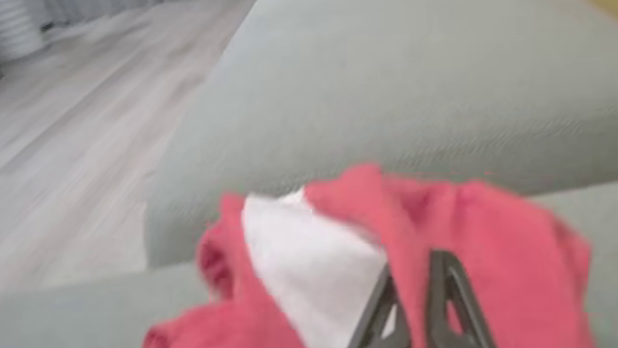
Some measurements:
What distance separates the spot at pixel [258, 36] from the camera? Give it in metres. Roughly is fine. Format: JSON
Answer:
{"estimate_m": 0.8}
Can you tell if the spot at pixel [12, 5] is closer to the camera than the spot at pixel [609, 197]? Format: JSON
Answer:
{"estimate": false}
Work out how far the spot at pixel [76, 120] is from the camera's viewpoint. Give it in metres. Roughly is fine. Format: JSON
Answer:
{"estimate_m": 2.0}
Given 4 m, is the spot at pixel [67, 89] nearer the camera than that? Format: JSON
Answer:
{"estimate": true}
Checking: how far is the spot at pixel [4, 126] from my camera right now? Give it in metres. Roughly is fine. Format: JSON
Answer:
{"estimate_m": 2.2}
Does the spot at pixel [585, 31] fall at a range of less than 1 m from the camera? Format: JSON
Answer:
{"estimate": true}
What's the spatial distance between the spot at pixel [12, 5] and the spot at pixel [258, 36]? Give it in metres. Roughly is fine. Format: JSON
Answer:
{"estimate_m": 2.7}
